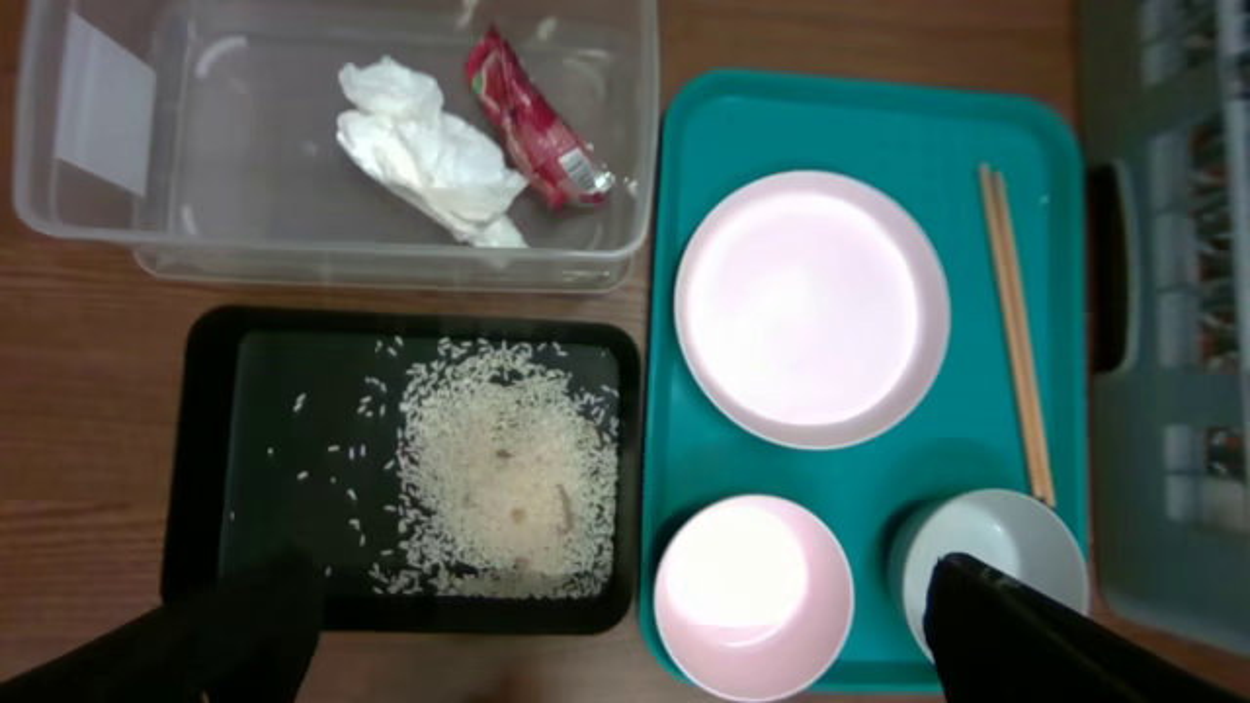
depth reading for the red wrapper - 417 mm
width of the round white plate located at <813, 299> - 183 mm
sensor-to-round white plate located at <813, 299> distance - 434 mm
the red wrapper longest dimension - 125 mm
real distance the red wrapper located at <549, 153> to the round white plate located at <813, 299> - 203 mm
